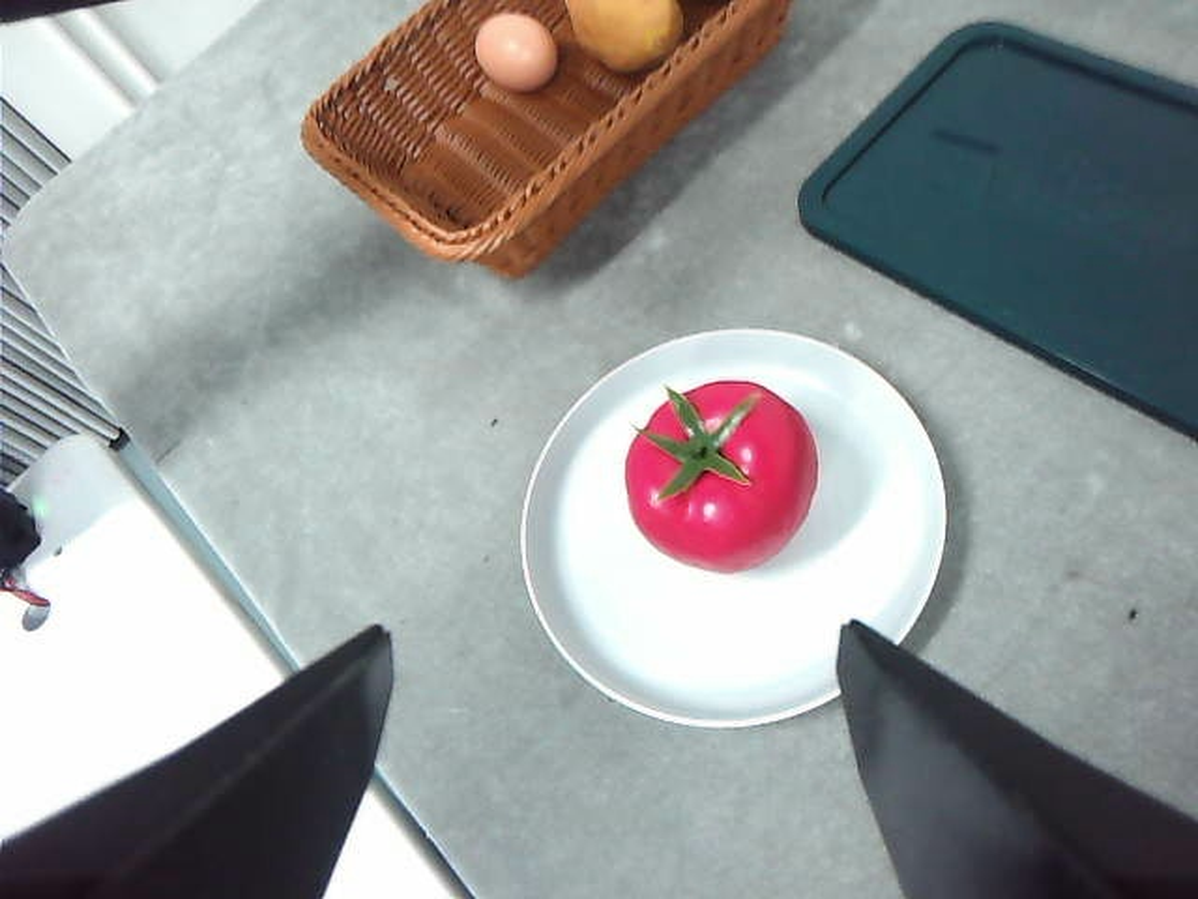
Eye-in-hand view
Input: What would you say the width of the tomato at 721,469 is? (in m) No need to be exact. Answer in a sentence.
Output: The width of the tomato at 721,469 is 0.07 m.
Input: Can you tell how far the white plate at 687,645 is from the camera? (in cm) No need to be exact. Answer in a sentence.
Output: The range from the camera to the white plate at 687,645 is 36 cm.
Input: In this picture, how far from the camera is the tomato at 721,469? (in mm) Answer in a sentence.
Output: The camera sees the tomato at 721,469 at a depth of 329 mm.
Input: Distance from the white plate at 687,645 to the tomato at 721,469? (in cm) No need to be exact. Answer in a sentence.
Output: The direct distance between the tomato at 721,469 and the white plate at 687,645 works out to 9 cm.
